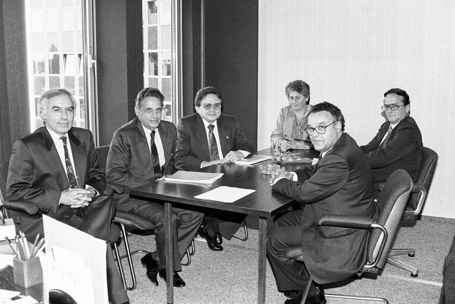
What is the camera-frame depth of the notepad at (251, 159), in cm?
463.7
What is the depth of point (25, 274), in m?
1.77
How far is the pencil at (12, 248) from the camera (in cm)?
187.2
